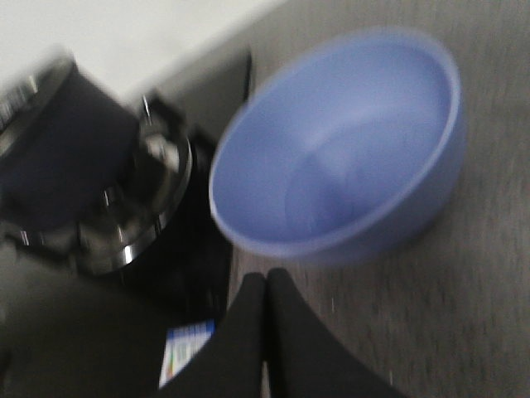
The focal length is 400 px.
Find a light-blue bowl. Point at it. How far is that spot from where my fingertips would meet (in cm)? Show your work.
Where the fingertips would meet: pixel (270, 300), depth: about 11.7 cm
Light-blue bowl: pixel (339, 161), depth: about 27.6 cm
Forward = object depth - fingertip depth = 27.6 - 11.7 = 15.9 cm
Right of the fingertips: about 4.8 cm
Down from the fingertips: about -5.2 cm
Total distance = sqrt(forward^2 + right^2 + down^2) = sqrt(15.9^2 + 4.8^2 + (-5.2)^2) = 17.4 cm
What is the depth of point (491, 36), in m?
0.27
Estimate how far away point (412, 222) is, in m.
0.18
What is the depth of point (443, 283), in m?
0.20
